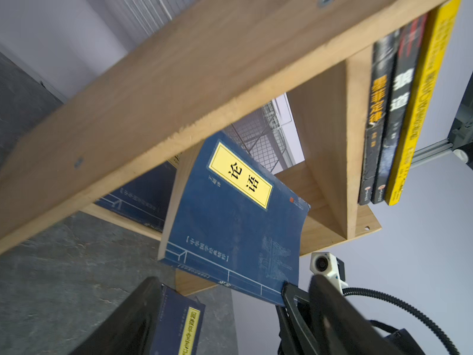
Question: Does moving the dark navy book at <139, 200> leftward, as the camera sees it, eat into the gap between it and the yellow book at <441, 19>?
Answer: No

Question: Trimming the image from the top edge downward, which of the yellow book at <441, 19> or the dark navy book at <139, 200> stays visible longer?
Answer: The dark navy book

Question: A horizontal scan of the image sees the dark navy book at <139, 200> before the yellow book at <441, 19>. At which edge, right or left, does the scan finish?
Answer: Right

